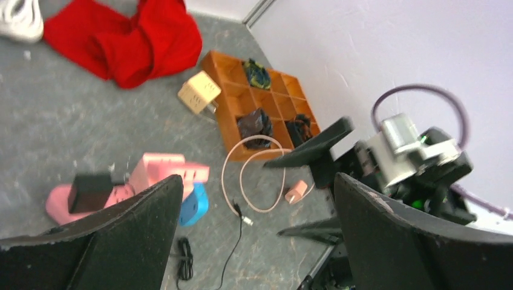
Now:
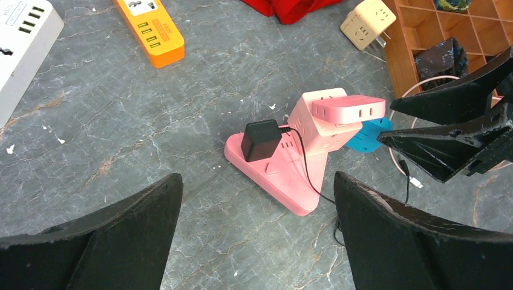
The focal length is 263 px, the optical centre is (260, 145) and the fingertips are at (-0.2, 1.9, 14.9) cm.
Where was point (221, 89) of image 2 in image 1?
[47, 151]
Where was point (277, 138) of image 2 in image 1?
[108, 190]
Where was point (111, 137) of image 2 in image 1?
out of view
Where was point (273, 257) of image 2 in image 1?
out of view
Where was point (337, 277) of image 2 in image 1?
out of view
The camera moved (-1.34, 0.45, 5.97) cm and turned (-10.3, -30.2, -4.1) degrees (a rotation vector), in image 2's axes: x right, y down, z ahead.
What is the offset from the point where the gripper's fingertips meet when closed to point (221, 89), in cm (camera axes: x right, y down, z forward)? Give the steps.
Match in image 1: (47, 151)
Lens distortion: small
With the camera's turn undone = (47, 151) rotated by (10.3, 30.2, 4.1) degrees = (220, 98)
Parallax in y = 98 − 89 = 9 px, too small to triangulate
Depth ≈ 36.9 cm
Right of the camera ≈ -5.6 cm
Down from the camera ≈ -8.0 cm
Offset = (right, down, depth) − fingertips = (-5.6, -8.0, 36.9) − (-0.2, 1.9, 14.9) = (-5.4, -9.9, 22.0) cm
Between the fingers? no
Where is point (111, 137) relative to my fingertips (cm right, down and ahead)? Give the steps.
Match in image 1: out of view, so can't triangulate
Depth ≈ 31.5 cm
Right of the camera ≈ -18.1 cm
Down from the camera ≈ -1.0 cm
Offset = (right, down, depth) − fingertips = (-18.1, -1.0, 31.5) − (-0.2, 1.9, 14.9) = (-17.9, -2.9, 16.6) cm
Between the fingers? no
